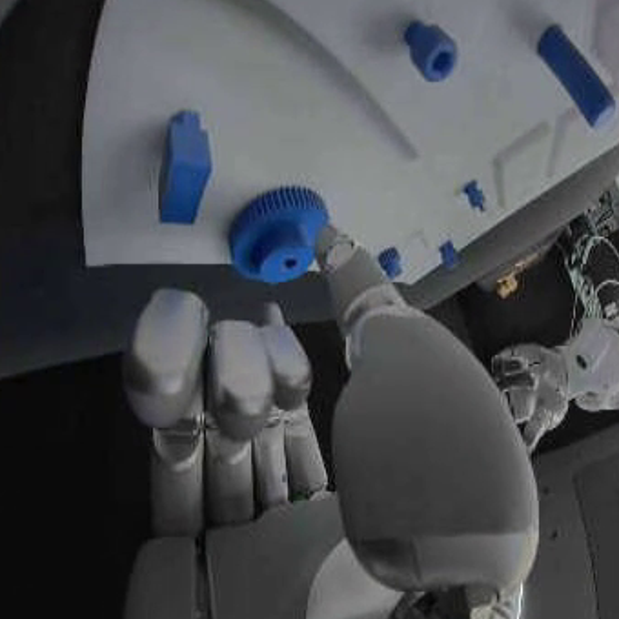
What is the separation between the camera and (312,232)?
134mm

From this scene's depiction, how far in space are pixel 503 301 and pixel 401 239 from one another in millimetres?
2719

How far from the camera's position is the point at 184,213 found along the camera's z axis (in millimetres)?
74

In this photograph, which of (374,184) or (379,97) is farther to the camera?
(374,184)

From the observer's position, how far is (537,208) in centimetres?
28.7

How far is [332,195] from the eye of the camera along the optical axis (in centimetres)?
13.8

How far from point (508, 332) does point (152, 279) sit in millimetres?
2923

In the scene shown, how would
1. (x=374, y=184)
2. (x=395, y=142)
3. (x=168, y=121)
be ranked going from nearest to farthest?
(x=168, y=121) → (x=395, y=142) → (x=374, y=184)

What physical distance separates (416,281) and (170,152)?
37.5 cm

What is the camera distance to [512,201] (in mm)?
213

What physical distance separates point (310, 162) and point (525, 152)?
16.7 cm

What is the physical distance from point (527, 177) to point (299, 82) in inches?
9.18

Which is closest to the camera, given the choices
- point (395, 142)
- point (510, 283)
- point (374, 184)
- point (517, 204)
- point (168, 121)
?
point (168, 121)

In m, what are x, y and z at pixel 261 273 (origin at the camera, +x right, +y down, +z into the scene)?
(-0.026, -0.016, 0.133)

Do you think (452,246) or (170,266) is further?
(452,246)

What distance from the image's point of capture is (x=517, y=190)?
190mm

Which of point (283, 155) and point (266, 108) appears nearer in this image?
point (266, 108)

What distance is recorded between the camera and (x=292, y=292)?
0.793 ft

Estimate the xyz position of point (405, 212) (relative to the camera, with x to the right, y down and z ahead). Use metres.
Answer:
(0.073, -0.063, 0.179)

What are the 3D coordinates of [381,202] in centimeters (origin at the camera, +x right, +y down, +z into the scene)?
(4.8, -6.0, 16.1)

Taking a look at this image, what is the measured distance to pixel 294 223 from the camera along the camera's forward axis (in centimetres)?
12.6

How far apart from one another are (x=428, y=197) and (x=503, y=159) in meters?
0.066

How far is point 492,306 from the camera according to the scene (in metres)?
2.204
